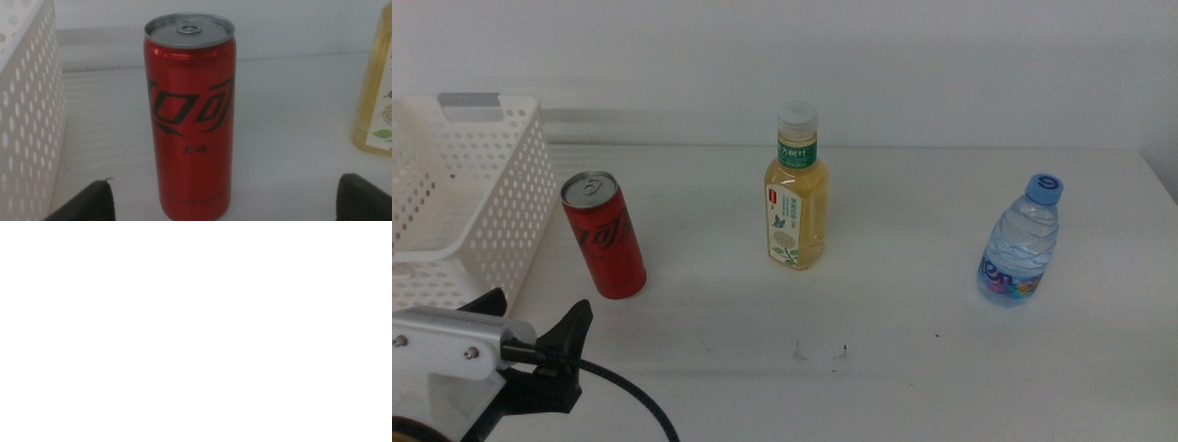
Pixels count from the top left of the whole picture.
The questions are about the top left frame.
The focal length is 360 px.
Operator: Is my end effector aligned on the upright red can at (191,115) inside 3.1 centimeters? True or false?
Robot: True.
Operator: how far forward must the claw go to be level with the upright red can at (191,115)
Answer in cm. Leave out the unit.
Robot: 9.6
